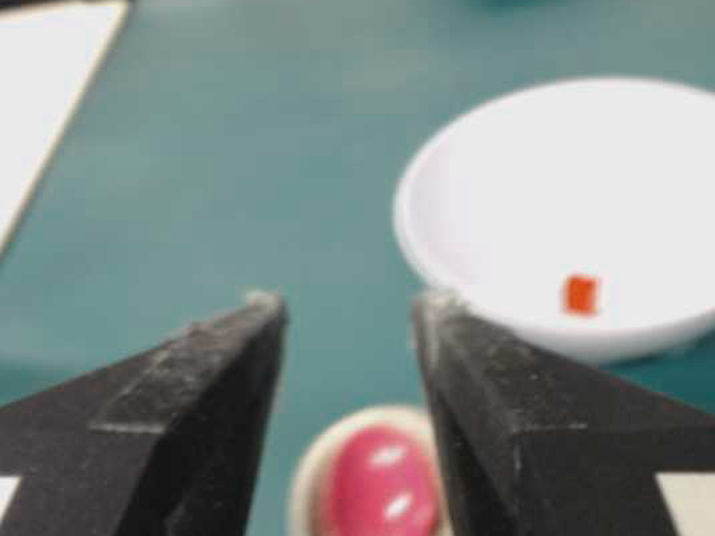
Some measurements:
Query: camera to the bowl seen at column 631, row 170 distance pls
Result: 41.5 centimeters.
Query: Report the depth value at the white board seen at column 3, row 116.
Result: 63.3 centimeters.
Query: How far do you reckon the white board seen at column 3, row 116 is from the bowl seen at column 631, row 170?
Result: 45.0 centimeters.
